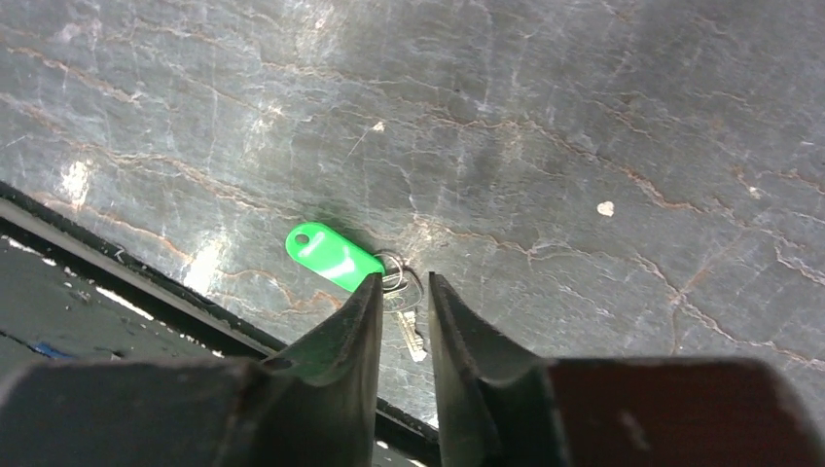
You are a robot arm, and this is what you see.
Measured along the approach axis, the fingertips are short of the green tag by 1.2 inches.
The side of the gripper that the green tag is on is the left.
